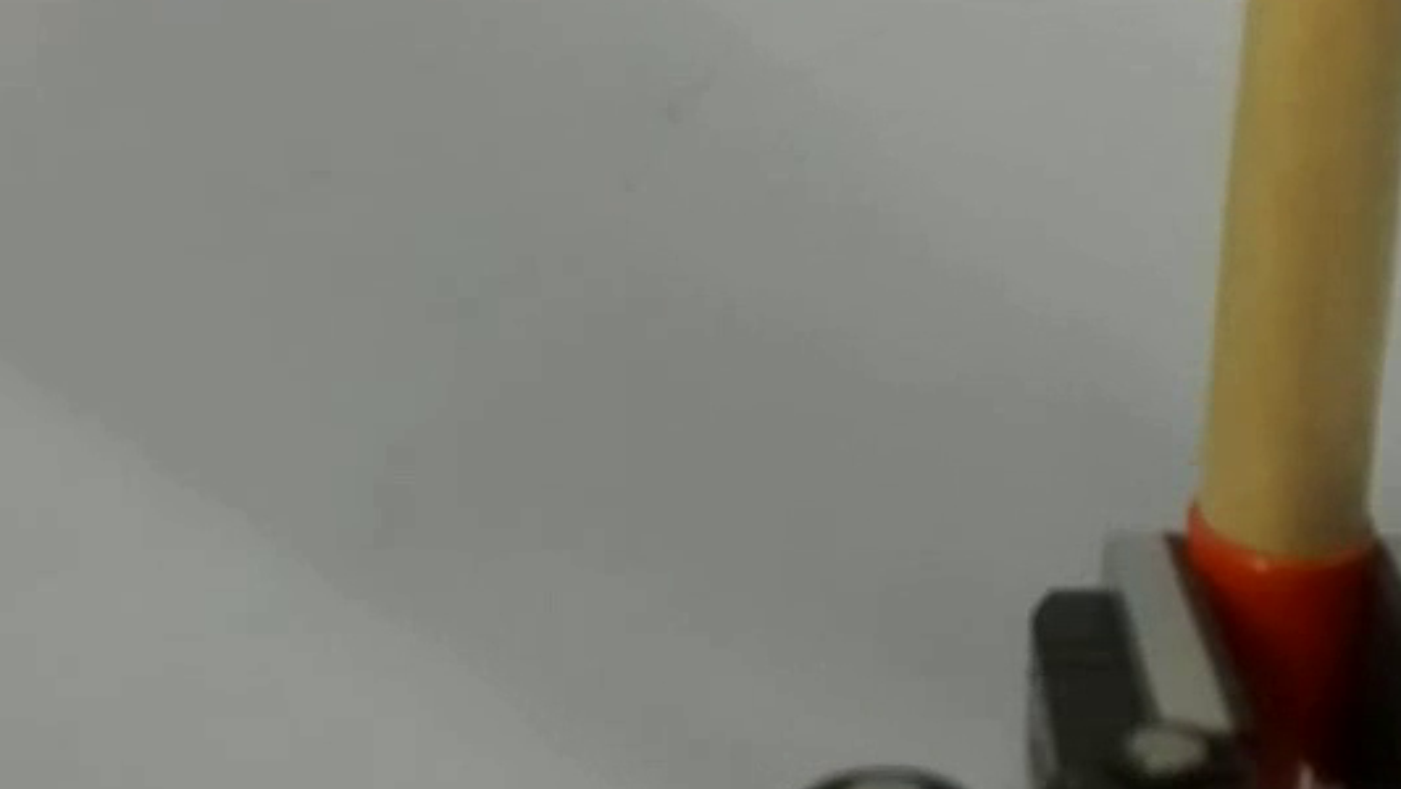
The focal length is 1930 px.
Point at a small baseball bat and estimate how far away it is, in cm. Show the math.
Pixel: (1331, 51)
Opposite edges: (1227, 172), (1399, 190)
Size in pixels = sqrt((1399 - 1227)**2 + (190 - 172)**2) = 173 px
True size ~ 1.3 cm
Distance = focal length * true size / size in pixels = 1930 * 1.3 / 173 = 14.5 cm
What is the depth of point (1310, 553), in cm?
15.6
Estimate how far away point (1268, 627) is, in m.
0.158
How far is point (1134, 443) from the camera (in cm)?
27.2
